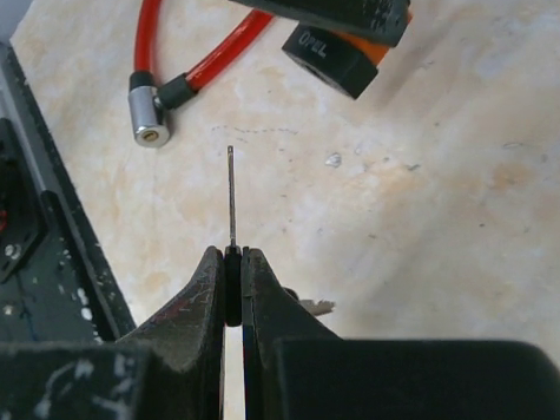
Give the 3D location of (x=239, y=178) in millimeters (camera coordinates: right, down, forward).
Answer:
(-25, -19, 282)

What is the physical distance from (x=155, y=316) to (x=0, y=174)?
41.5 centimetres

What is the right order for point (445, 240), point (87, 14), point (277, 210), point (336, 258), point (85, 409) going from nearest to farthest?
point (85, 409) → point (445, 240) → point (336, 258) → point (277, 210) → point (87, 14)

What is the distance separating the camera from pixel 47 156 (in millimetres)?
430

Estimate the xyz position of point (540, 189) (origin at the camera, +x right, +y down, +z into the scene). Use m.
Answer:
(0.104, -0.008, 0.190)

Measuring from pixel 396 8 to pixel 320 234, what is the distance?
0.113 m

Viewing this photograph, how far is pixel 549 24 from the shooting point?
204mm

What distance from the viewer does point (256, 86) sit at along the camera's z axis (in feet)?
0.965

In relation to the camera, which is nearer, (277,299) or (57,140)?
(277,299)

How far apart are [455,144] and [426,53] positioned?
5.3 centimetres

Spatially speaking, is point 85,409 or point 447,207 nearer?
point 85,409

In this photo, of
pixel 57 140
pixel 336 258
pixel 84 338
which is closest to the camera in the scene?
pixel 336 258

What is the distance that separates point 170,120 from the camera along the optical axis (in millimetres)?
334

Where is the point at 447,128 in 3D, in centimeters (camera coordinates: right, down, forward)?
(7.8, -3.8, 21.8)

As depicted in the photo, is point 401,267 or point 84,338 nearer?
point 401,267

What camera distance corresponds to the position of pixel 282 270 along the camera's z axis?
24.8cm

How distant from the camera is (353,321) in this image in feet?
0.720

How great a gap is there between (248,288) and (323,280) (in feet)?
0.430

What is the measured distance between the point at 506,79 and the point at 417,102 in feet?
0.129

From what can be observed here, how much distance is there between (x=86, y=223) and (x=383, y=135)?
9.93 inches

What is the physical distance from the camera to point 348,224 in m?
0.234

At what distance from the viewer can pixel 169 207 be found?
1.022ft

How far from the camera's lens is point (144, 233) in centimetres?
31.9
